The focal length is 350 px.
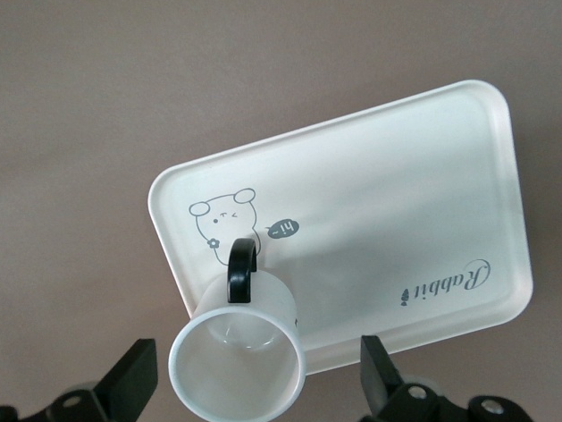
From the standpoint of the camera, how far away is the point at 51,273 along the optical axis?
314 millimetres

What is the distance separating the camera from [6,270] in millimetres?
313

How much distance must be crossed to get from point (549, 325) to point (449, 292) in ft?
0.347

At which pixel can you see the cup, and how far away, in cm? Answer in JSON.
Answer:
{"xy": [238, 370], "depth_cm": 29.8}

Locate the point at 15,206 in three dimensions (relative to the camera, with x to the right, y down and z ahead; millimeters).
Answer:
(-232, -4, 301)

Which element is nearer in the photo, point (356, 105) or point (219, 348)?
point (356, 105)

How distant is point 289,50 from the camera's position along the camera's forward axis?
0.276 meters

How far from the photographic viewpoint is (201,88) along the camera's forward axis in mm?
282

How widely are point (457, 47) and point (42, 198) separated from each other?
0.371 m

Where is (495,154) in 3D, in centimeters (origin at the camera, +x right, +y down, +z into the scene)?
(18.3, -4.8, 29.3)

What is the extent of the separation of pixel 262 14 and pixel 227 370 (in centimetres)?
29.2

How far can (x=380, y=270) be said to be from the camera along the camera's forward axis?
0.314 metres

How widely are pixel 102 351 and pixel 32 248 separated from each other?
0.115 meters

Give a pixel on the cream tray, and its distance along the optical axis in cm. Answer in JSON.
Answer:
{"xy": [377, 173], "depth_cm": 29.5}

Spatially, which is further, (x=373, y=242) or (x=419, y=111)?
(x=373, y=242)

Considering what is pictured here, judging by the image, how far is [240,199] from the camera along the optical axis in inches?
11.80

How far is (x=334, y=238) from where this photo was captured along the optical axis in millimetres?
307

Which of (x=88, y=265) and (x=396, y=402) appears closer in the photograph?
(x=396, y=402)

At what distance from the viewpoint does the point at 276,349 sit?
1.031ft
